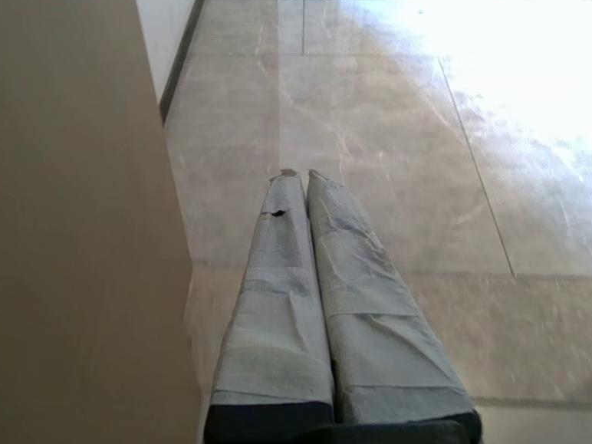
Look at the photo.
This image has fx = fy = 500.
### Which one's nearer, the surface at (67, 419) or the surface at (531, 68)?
The surface at (67, 419)

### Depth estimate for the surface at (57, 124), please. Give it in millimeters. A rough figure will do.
302 mm

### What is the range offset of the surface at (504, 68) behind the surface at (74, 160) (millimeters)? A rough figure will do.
1155 mm

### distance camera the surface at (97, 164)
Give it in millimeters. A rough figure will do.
370 mm

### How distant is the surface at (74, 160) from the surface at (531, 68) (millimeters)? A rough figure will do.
1484 mm

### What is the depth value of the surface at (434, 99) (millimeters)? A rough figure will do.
1374 mm

